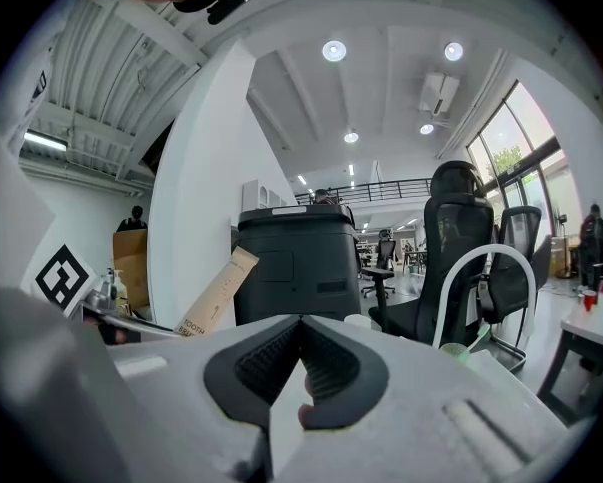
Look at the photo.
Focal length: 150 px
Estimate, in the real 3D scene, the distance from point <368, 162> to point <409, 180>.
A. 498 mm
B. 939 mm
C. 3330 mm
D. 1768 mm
D. 1768 mm
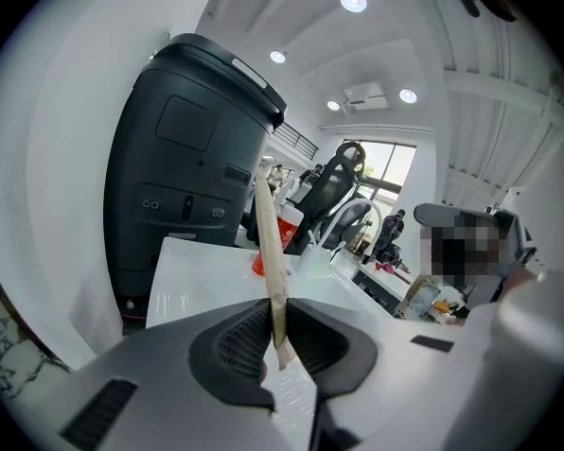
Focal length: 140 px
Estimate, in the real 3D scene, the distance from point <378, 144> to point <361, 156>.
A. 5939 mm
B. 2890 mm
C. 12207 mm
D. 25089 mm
A. 5939 mm
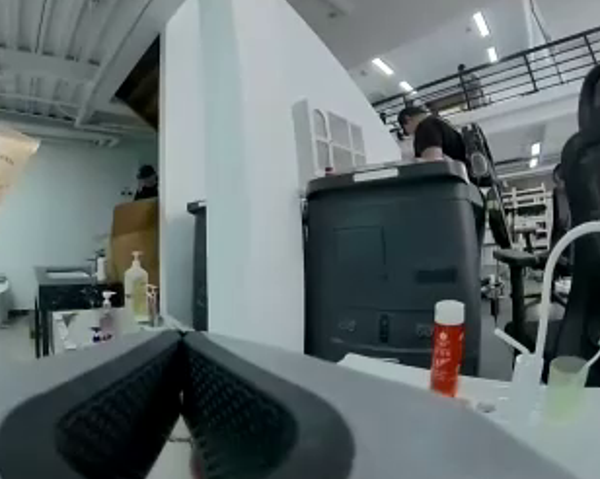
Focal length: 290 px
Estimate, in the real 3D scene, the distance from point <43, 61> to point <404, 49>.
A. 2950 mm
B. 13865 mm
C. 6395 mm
C. 6395 mm
